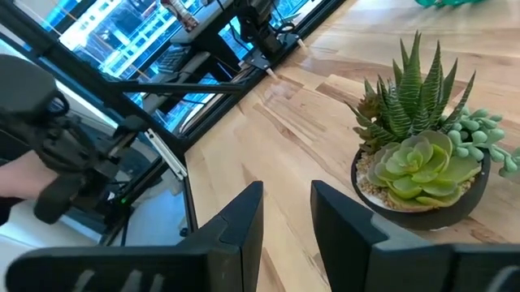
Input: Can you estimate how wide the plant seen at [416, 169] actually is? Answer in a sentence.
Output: The real width of the plant seen at [416, 169] is roughly 6.4 cm.
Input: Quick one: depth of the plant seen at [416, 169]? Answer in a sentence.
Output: Relative to the camera, the plant seen at [416, 169] sits at a depth of 19.0 cm.
